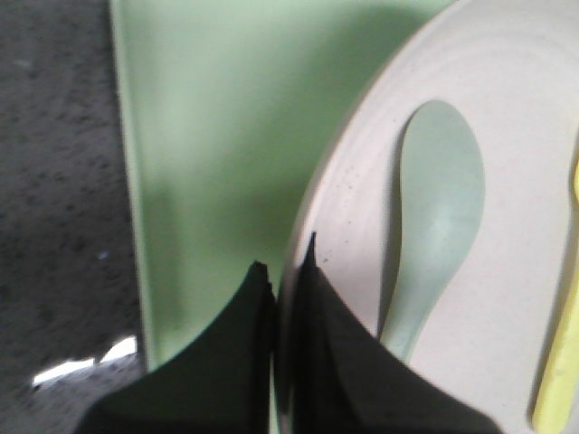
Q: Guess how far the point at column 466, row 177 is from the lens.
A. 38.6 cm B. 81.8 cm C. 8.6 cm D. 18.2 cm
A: D.
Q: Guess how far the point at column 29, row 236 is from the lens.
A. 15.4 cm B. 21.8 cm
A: A.
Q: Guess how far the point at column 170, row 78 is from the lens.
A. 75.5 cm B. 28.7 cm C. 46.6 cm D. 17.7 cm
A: D.
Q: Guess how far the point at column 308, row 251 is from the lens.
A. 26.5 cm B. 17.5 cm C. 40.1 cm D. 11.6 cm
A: D.
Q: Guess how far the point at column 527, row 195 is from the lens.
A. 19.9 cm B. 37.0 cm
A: A.
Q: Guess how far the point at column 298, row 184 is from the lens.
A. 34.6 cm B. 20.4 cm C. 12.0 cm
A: B.
